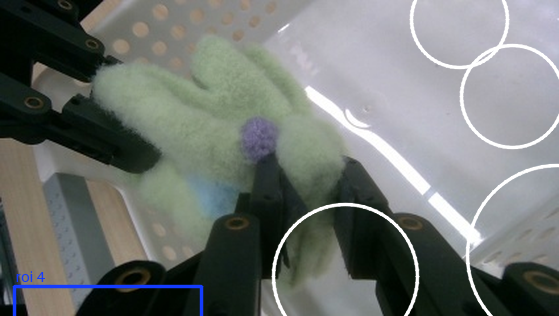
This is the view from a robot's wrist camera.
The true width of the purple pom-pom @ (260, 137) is 0.5 inches.
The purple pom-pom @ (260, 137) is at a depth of 3.4 inches.
